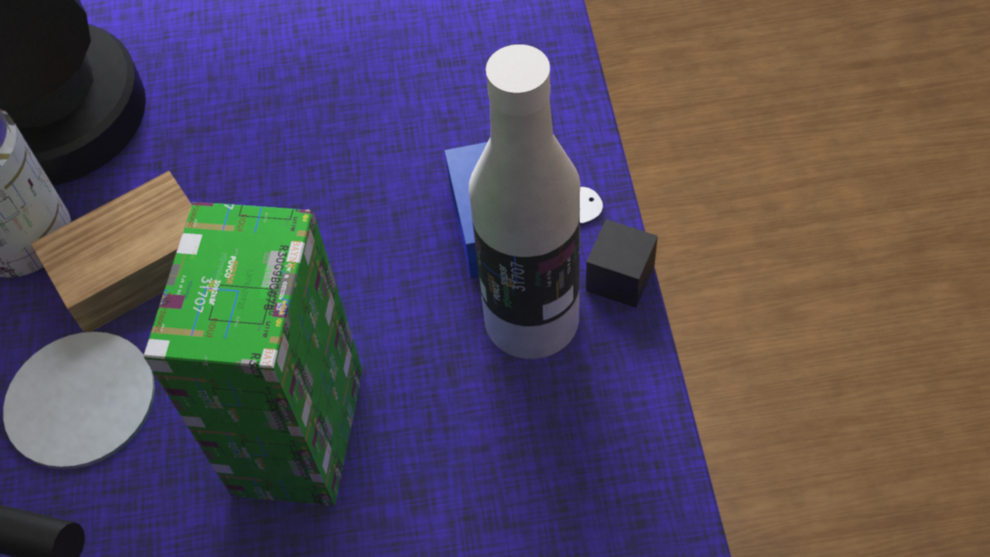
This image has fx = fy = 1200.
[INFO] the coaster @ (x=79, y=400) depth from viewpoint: 74.0cm
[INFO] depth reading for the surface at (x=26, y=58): 75.2cm
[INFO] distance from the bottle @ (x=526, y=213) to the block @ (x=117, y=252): 29.5cm
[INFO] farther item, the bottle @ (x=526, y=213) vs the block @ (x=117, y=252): the block
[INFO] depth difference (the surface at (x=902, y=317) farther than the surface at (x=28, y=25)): 107.6cm
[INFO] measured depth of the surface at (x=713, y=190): 195.6cm
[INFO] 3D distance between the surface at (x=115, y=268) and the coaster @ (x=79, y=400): 8.5cm
